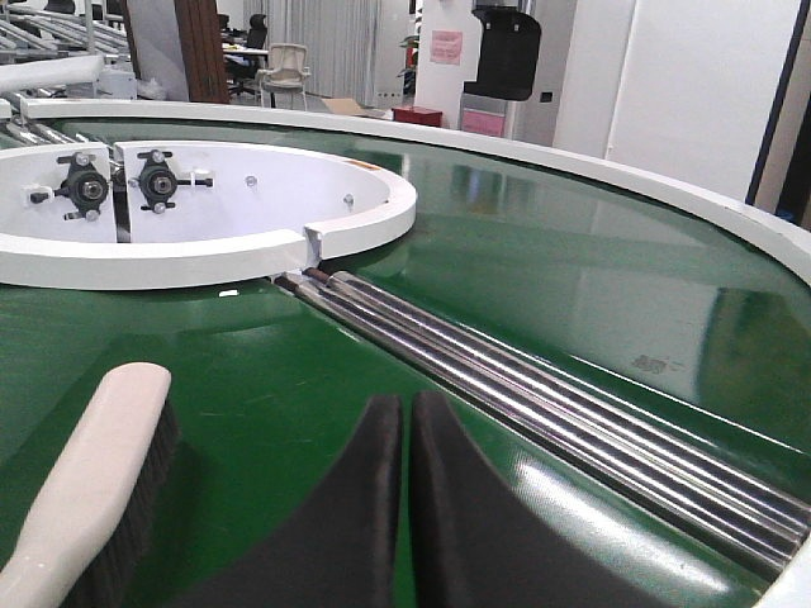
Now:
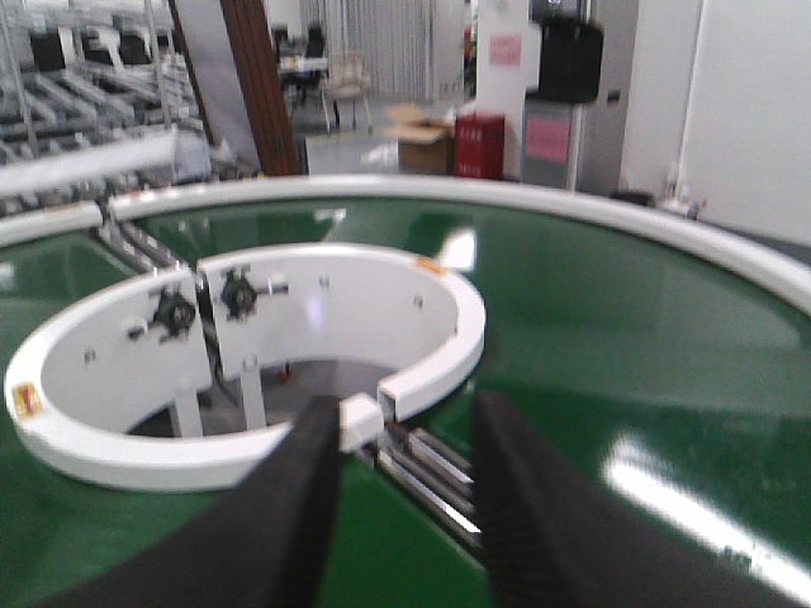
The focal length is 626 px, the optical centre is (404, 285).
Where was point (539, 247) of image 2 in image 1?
[471, 173]
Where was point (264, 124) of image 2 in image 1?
[197, 59]
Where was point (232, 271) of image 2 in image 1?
[152, 152]
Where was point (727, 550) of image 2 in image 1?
[643, 358]
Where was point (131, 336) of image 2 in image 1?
[33, 200]
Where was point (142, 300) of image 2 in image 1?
[50, 163]
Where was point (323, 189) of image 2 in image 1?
[257, 115]
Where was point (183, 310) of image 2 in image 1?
[94, 183]
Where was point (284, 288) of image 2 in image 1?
[208, 180]
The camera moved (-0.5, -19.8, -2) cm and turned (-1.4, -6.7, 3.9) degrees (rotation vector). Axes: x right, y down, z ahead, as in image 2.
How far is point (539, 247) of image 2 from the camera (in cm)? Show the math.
Match in image 1: (471, 173)
Lens distortion: small
Corrected for the turn = (471, 173) rotated by (1.4, 6.7, -3.9) degrees = (538, 148)
Parallax in y = 148 - 247 = -99 px
Pixels from centre = 148 - 285 = -137 px
Depth = (focal length × move down - pixels from centre × move ahead) / parallax = (626 × (-19.8) - (-137) × (-2)) / (-99) = (-12394.8 - 274) / (-99) = -12668.8 / (-99) = 128.0 cm
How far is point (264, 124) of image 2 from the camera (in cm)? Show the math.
Match in image 1: (197, 59)
Lens distortion: small
Corrected for the turn = (197, 59) rotated by (1.4, 6.7, -3.9) degrees = (259, 61)
Parallax in y = 61 - 124 = -63 px
Pixels from centre = 61 - 285 = -224 px
Depth = (focal length × move down - pixels from centre × move ahead) / parallax = (626 × (-19.8) - (-224) × (-2)) / (-63) = (-12394.8 - 448) / (-63) = -12842.8 / (-63) = 203.9 cm
